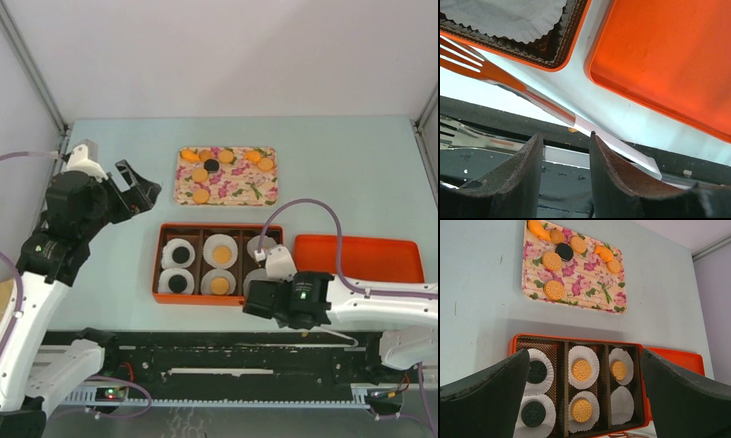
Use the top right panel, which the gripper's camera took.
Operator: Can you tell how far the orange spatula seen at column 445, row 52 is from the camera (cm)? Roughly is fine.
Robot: 18 cm.
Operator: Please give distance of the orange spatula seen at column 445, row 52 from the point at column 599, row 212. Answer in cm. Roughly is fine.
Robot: 16 cm.
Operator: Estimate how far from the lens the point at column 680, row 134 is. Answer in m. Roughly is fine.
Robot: 0.28 m.
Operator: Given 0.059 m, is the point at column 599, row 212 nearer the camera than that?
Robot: No.
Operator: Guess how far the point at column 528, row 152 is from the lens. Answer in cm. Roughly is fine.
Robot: 11 cm.
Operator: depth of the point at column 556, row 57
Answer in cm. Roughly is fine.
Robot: 17 cm.
